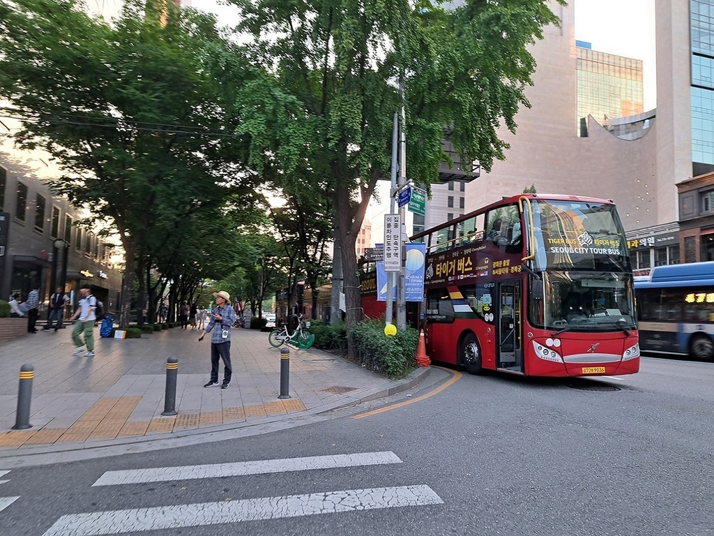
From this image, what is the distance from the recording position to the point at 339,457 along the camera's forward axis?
5.38 m

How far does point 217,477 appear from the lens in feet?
15.7

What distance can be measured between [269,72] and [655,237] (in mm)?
41179

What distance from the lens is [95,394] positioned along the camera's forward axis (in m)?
8.54

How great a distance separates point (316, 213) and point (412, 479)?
21.9 m

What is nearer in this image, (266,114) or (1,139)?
(266,114)

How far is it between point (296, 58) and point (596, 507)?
12.3 meters

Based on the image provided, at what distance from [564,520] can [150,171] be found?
15.2 meters

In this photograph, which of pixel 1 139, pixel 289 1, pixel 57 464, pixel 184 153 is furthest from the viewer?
pixel 1 139

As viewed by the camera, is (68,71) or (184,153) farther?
(184,153)

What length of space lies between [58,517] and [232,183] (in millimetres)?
15268

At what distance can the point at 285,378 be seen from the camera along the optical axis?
8.56 meters

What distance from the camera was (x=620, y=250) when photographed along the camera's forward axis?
10.2 m

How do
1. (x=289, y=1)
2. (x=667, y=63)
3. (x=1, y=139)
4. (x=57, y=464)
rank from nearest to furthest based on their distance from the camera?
(x=57, y=464)
(x=289, y=1)
(x=1, y=139)
(x=667, y=63)

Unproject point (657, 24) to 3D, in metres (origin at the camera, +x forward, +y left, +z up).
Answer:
(55.34, -34.02, 27.48)

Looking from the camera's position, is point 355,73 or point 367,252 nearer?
point 355,73

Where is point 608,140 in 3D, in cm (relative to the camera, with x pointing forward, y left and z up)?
(7275, -3736, 1891)

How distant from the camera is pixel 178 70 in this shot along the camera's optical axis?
44.8 feet

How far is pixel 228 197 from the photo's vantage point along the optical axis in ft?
62.4

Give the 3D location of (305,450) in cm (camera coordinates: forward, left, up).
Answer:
(568, 60, -212)

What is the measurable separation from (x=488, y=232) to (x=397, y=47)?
15.9 ft

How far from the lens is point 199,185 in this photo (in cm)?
1559

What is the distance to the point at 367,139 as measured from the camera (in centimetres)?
1232
